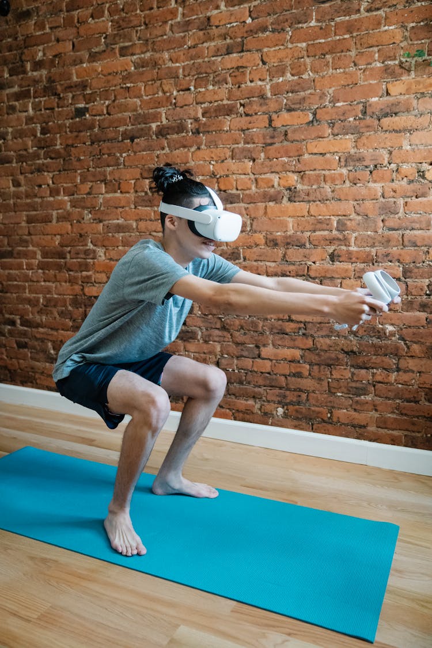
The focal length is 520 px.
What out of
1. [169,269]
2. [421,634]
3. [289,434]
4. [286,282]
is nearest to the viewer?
[421,634]

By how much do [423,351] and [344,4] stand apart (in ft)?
5.67

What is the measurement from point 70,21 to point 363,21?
5.99 ft

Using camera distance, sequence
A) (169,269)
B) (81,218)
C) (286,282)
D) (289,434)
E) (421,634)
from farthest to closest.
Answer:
(81,218) → (289,434) → (286,282) → (169,269) → (421,634)

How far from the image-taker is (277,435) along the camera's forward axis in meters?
2.87

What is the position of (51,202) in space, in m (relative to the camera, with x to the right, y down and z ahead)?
(-1.09, -0.81, 3.43)

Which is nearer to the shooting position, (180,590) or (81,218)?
(180,590)

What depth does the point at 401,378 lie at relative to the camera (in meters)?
2.60

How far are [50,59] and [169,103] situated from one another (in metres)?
0.96

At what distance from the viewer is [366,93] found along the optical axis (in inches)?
98.5

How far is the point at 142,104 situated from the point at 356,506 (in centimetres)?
247

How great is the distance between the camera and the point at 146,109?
9.97ft

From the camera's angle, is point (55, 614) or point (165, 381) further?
point (165, 381)

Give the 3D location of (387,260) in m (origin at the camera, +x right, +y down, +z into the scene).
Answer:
(0.85, -0.31, 2.56)

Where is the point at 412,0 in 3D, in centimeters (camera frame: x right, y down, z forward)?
(90, -149, 238)

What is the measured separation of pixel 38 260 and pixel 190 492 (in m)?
2.06

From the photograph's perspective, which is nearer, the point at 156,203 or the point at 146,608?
the point at 146,608

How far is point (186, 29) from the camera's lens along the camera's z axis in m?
2.86

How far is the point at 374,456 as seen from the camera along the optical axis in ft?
8.73

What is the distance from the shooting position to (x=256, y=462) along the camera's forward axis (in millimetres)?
2699

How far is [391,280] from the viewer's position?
167 centimetres

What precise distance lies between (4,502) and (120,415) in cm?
68

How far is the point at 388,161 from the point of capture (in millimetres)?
2506
